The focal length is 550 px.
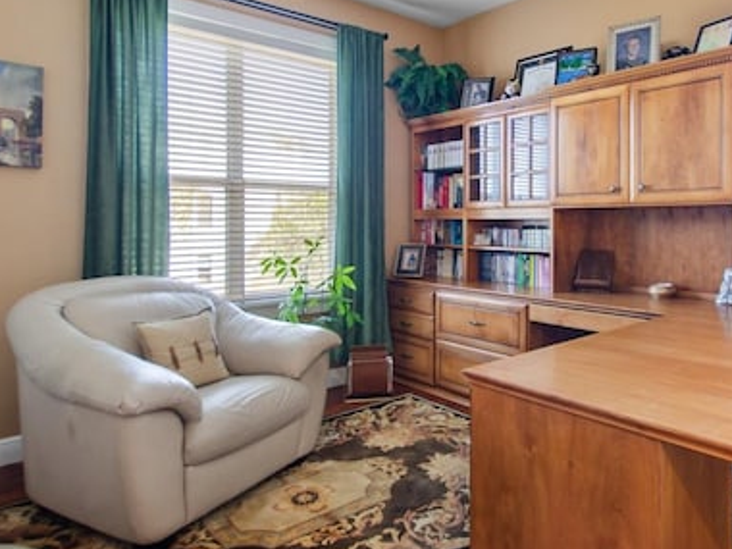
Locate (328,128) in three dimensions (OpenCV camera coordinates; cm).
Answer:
(-25, -106, 397)

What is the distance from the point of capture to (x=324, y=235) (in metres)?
3.99

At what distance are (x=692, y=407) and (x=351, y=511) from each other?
1527 millimetres

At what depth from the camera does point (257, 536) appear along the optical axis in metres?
2.19

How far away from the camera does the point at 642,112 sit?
8.65 ft

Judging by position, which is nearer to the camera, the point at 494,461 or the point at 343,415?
the point at 494,461

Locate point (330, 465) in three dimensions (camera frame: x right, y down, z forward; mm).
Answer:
(-147, 903, 2745)

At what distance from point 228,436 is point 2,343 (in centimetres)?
144

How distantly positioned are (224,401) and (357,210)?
6.34 ft

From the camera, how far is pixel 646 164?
2.64m

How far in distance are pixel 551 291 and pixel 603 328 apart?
0.57 meters

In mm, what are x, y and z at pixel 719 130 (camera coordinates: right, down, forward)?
(1655, -674, 2317)

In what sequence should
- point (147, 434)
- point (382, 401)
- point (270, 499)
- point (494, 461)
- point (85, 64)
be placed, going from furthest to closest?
point (382, 401) → point (85, 64) → point (270, 499) → point (147, 434) → point (494, 461)

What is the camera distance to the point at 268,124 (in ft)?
12.3

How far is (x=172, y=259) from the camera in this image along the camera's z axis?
3440mm

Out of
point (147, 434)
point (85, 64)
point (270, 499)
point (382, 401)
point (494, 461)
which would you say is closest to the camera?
point (494, 461)

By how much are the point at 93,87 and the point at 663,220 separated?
10.4 feet

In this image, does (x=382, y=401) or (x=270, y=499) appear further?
(x=382, y=401)

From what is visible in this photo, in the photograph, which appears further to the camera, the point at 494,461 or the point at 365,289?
the point at 365,289

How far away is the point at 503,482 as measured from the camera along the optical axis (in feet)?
4.95

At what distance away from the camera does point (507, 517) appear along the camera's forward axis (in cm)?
150

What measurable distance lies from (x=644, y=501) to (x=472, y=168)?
2918 mm

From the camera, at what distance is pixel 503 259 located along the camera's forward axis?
12.2 ft
